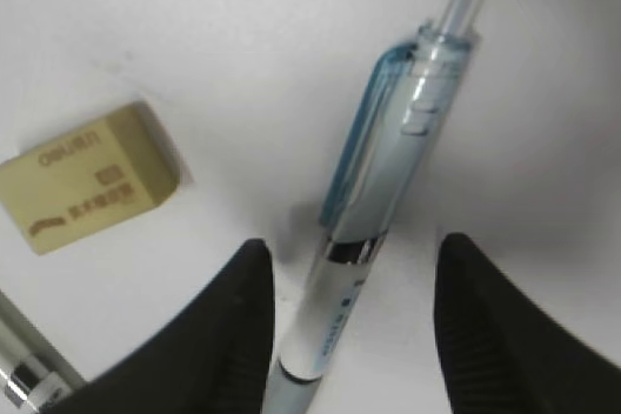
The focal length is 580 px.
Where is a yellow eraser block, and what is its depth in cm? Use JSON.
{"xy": [104, 173], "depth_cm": 11.3}
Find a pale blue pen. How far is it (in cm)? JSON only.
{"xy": [414, 81], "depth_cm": 10.7}
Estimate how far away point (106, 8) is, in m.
0.11
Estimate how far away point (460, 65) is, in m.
0.11
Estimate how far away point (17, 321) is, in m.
0.14
